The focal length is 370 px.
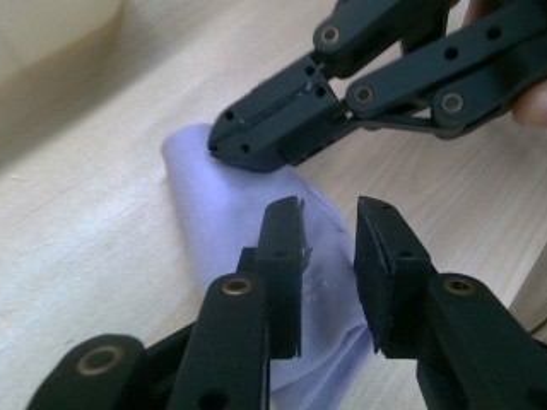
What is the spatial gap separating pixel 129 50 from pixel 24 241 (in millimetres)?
83

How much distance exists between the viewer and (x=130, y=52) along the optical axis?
152 mm

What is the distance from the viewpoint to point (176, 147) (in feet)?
0.381

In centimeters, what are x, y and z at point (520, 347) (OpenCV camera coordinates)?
(3.5, 2.0, 5.1)

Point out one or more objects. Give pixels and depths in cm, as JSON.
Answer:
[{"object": "cloth", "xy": [212, 205], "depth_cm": 10.7}]

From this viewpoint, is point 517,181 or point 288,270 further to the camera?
point 517,181

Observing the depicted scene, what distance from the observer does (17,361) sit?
11.9cm

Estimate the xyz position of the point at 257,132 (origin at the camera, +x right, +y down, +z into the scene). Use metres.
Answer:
(-0.005, -0.021, 0.109)

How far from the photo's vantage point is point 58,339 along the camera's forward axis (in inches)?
4.84

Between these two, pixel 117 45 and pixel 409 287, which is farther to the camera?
pixel 117 45

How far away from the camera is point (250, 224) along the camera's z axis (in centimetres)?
10.9

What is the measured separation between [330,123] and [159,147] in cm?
7.2

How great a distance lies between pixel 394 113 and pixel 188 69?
94 millimetres

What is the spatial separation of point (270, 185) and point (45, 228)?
79 millimetres

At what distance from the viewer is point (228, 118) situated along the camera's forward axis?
113 mm

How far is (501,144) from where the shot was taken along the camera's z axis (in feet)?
0.621

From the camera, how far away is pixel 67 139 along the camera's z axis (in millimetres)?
138

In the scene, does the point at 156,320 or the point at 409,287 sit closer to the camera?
the point at 409,287
